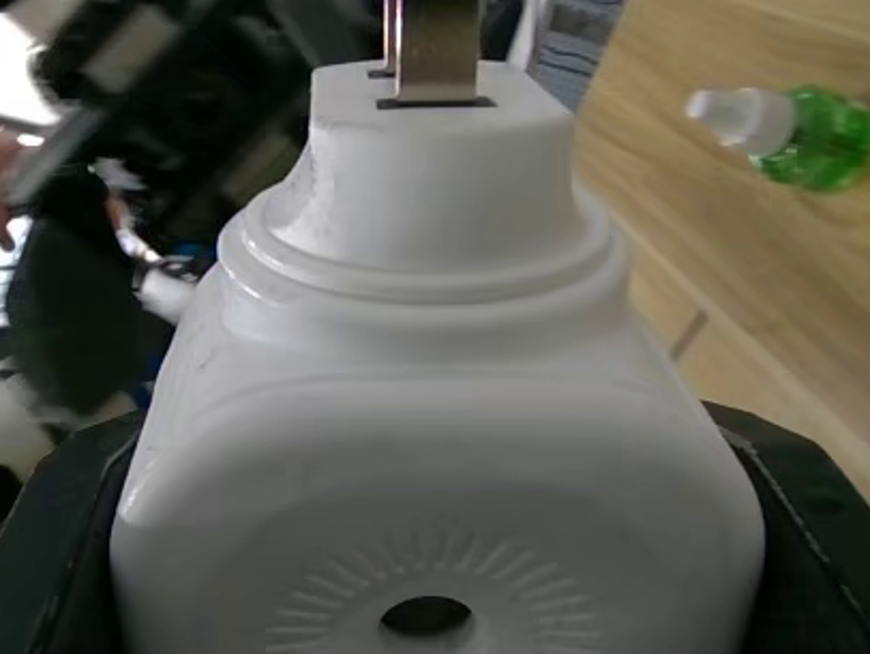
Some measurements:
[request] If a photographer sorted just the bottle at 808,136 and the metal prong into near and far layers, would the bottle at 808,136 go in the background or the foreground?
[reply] the background
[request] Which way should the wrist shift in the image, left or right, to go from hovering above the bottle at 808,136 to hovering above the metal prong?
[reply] left
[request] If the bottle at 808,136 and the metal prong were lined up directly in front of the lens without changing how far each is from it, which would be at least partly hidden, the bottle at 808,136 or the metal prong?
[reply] the bottle
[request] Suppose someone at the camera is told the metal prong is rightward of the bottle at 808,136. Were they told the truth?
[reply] no
